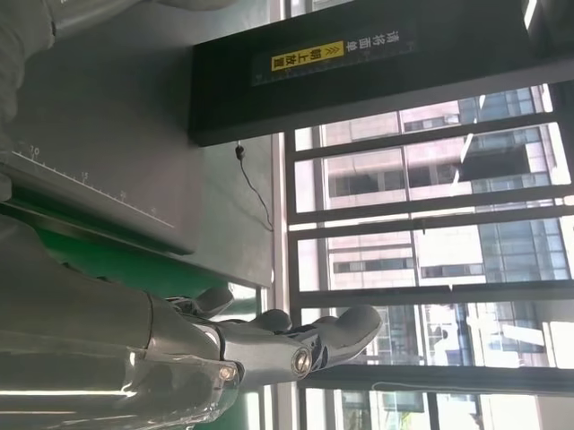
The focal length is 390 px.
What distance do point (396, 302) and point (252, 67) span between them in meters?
2.54

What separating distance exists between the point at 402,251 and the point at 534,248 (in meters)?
0.82

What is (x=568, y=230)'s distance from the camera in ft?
8.05

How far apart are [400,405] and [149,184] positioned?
2.71 m

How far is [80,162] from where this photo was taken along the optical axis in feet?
1.08

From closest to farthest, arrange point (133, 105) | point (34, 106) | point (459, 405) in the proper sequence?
point (34, 106)
point (133, 105)
point (459, 405)

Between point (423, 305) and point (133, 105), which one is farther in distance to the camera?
point (423, 305)

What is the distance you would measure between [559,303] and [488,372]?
0.60 metres

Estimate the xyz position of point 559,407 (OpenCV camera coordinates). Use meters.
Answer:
(1.582, 1.119, 2.258)

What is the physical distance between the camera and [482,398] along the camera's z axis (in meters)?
2.42

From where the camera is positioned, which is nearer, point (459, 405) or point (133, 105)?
point (133, 105)

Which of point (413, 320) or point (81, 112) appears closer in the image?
point (81, 112)

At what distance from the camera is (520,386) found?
7.707 feet

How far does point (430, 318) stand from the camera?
2656 millimetres

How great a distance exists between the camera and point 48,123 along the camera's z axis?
0.990 ft

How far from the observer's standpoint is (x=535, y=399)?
2.31 meters

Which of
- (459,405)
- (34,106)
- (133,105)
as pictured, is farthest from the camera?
(459,405)

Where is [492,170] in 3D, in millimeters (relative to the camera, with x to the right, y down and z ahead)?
(1434, -310, 2729)

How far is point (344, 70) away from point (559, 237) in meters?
2.61

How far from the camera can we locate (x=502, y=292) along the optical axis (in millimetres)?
2518

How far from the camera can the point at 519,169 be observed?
2660mm

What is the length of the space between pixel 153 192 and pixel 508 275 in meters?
2.67

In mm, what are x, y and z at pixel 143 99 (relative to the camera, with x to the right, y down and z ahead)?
(-160, -129, 426)
